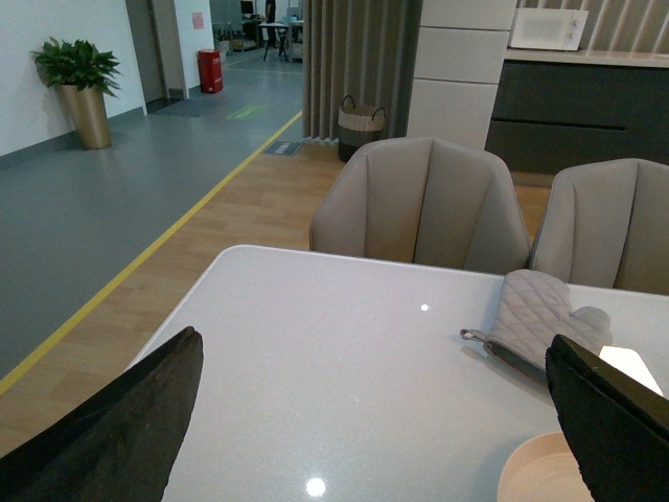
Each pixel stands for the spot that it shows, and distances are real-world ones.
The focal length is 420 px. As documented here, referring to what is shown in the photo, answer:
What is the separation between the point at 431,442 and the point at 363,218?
1.641ft

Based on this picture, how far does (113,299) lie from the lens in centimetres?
176.9

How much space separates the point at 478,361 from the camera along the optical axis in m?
0.584

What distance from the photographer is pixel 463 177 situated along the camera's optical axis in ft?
2.674

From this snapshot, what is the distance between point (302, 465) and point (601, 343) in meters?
0.447

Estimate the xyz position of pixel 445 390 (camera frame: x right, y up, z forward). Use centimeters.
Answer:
(14.4, -17.2, 53.7)

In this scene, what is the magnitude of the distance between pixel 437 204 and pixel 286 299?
36.5cm

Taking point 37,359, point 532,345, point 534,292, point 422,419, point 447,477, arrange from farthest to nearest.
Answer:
point 37,359 → point 534,292 → point 532,345 → point 422,419 → point 447,477

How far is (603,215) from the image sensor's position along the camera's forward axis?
0.789 metres

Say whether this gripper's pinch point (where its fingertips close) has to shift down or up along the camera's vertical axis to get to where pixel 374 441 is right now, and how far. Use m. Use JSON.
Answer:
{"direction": "down", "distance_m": 0.187}

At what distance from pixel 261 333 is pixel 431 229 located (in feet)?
1.388

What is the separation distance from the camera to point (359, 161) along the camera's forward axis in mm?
846

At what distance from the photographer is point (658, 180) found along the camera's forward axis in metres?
0.765

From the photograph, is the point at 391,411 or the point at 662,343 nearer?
the point at 391,411

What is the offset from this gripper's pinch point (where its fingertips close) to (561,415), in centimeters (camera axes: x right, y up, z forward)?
(4.3, -1.5, -0.8)

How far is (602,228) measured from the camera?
796mm

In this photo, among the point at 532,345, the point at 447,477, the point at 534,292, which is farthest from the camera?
the point at 534,292

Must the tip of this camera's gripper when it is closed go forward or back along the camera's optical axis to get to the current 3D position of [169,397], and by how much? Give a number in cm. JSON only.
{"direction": "back", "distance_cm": 1.9}

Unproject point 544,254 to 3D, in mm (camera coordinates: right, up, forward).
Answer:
(406, 4, 802)

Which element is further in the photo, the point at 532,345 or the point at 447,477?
the point at 532,345

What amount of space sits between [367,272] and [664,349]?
484 millimetres

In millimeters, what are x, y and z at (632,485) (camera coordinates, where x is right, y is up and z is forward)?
(53, -41, 74)

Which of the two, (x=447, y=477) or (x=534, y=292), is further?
(x=534, y=292)

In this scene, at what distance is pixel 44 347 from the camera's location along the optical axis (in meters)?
1.506

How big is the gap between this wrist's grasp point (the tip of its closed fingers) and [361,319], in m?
0.573

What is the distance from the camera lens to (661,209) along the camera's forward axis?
0.770 metres

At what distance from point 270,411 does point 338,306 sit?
0.236 meters
